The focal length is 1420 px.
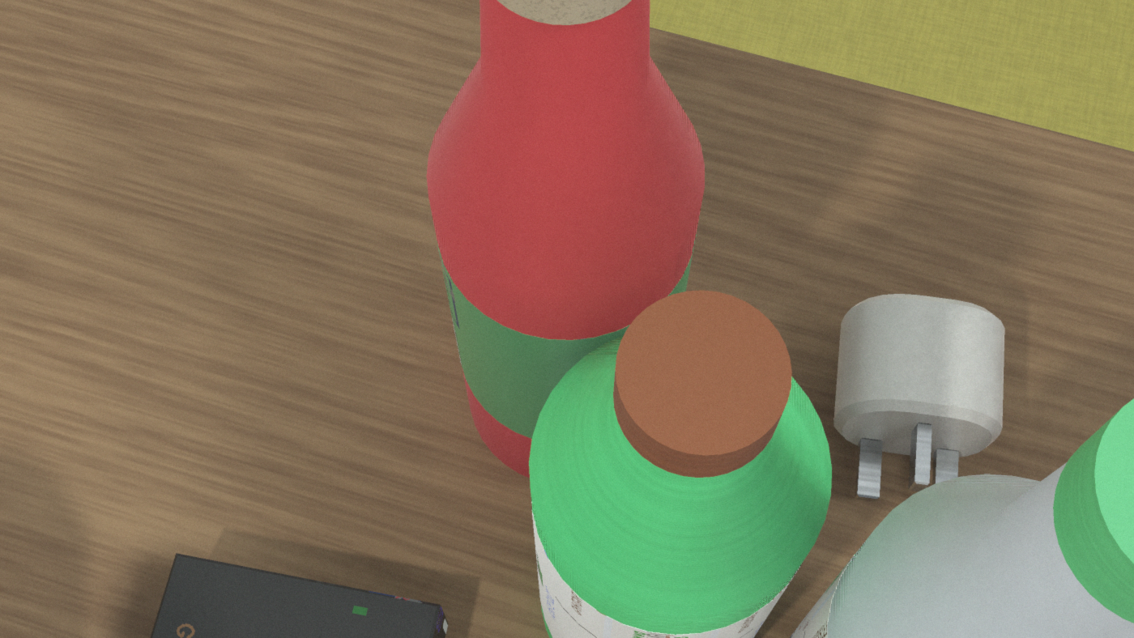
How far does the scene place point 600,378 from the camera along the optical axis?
0.28m

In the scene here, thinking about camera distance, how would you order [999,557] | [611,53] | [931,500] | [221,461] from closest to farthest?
1. [999,557]
2. [611,53]
3. [931,500]
4. [221,461]

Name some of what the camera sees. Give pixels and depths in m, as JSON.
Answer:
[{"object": "bottle", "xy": [676, 478], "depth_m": 0.254}]

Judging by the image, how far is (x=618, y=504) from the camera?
26.5 cm

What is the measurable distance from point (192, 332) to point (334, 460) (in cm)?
6.3

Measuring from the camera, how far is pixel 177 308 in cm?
44.4

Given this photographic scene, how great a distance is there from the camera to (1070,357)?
0.44 metres

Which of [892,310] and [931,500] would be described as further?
[892,310]

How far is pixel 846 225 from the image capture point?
45.4 cm

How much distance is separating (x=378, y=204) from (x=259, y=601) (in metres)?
0.14

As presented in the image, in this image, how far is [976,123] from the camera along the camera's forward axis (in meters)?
0.47

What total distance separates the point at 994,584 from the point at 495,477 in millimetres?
217

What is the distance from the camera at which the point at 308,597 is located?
38.0 centimetres

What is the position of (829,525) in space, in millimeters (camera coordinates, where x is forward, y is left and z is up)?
(416, -77, -61)

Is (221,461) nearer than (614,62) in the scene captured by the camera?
No

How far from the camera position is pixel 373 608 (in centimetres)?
37.9

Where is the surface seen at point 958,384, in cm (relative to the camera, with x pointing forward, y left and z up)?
(39.0, -10.8, -1.8)

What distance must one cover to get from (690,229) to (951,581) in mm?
96
